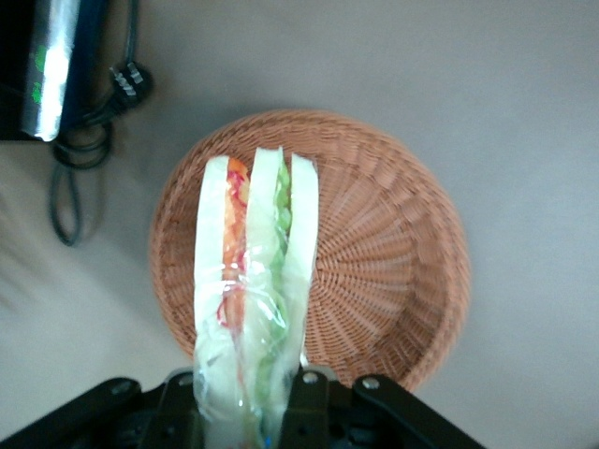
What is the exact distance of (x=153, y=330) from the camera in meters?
0.45

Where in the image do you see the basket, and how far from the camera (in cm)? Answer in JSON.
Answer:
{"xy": [374, 271], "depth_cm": 34.9}

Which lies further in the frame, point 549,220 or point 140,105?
point 140,105

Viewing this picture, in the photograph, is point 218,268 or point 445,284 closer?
point 218,268

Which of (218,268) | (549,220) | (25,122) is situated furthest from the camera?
(549,220)

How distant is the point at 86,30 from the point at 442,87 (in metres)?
0.32

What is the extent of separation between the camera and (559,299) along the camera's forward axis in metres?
0.33

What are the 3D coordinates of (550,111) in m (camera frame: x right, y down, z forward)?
(0.206, -0.098, 0.299)

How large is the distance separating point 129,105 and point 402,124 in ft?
0.89

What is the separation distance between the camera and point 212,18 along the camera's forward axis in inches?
13.45

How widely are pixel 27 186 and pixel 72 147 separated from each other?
0.10 metres

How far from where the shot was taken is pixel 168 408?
0.316 ft

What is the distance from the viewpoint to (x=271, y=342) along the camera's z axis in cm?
11.3

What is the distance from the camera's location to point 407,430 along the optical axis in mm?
91

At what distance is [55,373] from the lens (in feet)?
1.64

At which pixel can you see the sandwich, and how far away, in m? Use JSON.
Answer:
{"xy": [253, 281], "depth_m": 0.118}

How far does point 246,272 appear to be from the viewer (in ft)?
0.39

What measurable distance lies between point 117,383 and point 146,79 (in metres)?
0.33

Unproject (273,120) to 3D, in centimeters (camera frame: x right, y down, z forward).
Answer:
(-2.3, -9.0, 29.9)
